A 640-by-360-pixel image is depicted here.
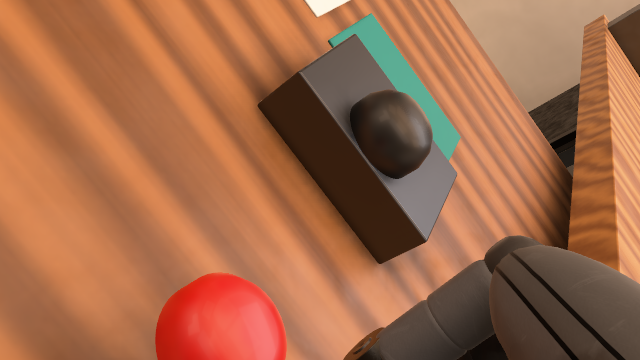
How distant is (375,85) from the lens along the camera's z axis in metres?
0.41

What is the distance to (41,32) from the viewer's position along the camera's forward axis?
27.3 cm

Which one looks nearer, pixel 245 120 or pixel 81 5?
pixel 81 5

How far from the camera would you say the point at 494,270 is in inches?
4.43

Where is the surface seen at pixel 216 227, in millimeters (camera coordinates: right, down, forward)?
(-52, 24, 296)

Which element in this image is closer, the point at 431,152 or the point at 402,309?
the point at 402,309

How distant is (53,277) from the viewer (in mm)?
224

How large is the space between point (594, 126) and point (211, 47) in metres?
0.62

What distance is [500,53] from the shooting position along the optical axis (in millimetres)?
3030

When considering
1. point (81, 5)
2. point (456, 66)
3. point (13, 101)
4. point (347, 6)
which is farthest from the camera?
point (456, 66)

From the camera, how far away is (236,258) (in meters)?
0.30

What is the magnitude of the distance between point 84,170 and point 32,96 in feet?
0.13

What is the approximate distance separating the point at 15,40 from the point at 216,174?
0.11m

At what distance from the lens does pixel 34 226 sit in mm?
228

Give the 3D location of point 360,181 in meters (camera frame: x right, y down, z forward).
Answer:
(0.025, 0.001, 0.360)

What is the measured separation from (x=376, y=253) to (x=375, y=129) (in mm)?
84

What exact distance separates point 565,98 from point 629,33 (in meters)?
1.40

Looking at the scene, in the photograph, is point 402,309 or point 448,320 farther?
point 402,309

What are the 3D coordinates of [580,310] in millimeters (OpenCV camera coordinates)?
(38, 19, 85)

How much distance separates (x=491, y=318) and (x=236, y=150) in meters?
0.24

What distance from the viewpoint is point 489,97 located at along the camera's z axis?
71.7cm

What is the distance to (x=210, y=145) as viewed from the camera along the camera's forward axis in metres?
0.32

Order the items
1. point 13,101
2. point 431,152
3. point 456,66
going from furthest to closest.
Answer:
point 456,66 > point 431,152 > point 13,101
